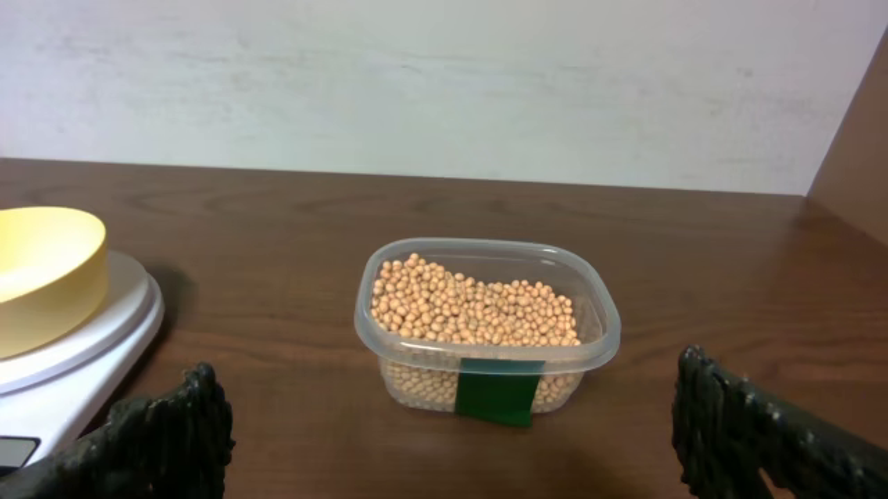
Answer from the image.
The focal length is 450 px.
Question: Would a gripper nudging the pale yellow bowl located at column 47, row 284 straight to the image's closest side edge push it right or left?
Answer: left

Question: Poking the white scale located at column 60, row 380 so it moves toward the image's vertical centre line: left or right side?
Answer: left

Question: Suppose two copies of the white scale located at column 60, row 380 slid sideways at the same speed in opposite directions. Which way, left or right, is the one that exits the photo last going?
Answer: right

